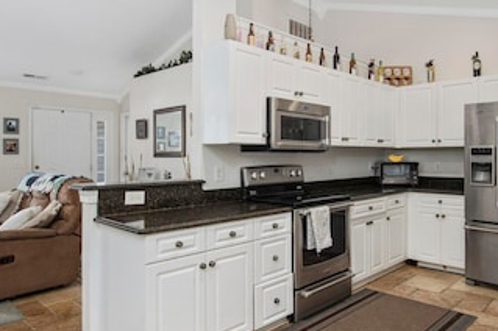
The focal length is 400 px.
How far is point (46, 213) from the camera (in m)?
4.004
